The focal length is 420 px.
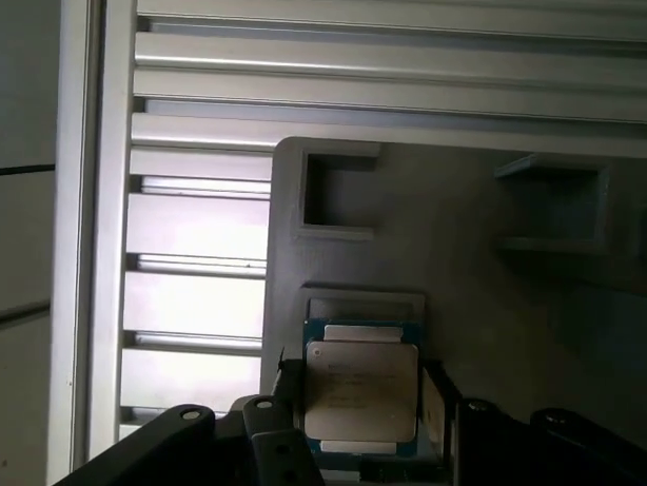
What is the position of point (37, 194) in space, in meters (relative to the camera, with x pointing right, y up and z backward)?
(-0.739, 0.125, -1.075)

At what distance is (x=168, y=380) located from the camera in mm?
213

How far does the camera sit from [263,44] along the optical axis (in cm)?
20.7

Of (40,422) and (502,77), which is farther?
(40,422)

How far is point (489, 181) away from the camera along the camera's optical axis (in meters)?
0.20

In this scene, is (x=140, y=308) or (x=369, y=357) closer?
(x=369, y=357)

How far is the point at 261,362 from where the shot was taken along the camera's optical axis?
20.4cm

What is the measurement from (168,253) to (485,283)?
0.518ft

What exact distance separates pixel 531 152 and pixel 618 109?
5.0cm

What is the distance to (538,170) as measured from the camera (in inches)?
6.76

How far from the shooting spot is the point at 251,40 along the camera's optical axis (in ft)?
0.68

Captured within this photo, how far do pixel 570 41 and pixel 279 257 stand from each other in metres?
0.18

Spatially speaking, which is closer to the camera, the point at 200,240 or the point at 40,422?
the point at 200,240

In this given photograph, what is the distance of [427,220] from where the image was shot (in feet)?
0.66

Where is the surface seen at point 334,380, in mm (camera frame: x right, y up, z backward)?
(4, -51, -154)

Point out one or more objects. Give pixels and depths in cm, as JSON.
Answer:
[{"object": "fixture", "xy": [464, 232], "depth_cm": 20.0}, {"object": "cpu", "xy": [360, 395], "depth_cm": 15.4}]

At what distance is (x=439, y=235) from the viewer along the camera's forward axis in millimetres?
200

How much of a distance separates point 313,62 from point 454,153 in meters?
0.08
